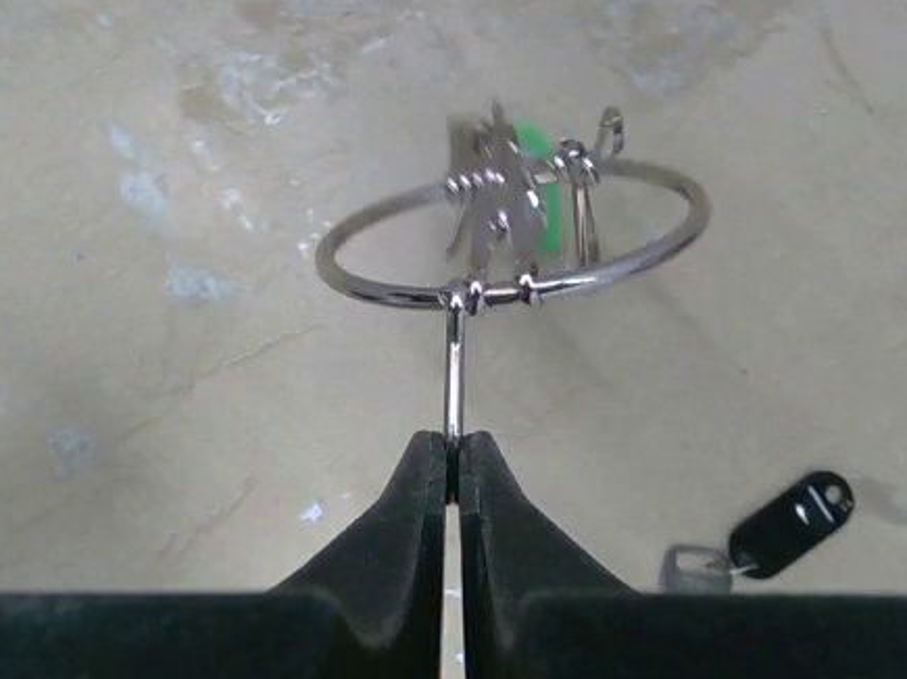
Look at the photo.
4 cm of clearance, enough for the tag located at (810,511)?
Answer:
yes
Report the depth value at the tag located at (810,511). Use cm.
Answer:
28.3
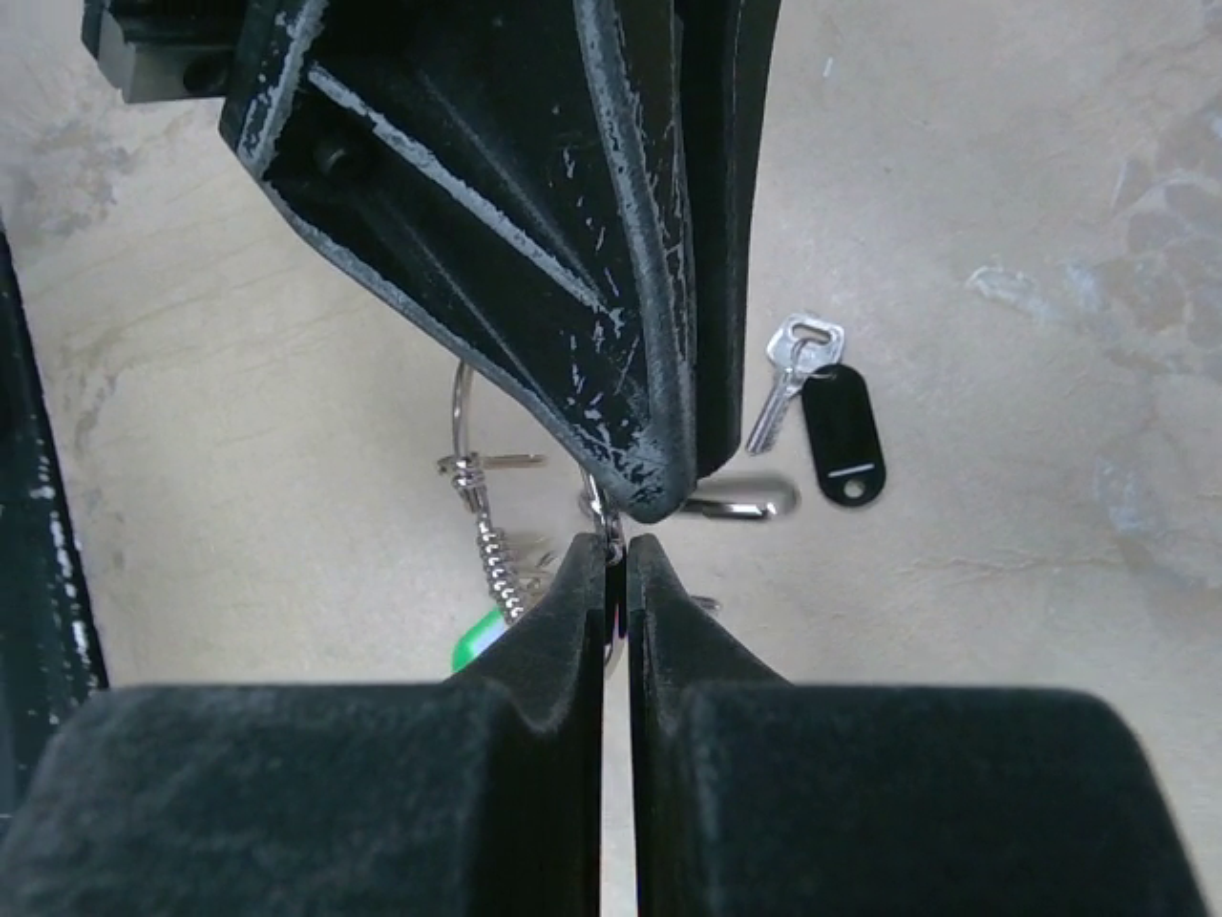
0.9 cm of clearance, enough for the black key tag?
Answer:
no
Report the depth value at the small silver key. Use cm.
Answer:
26.3
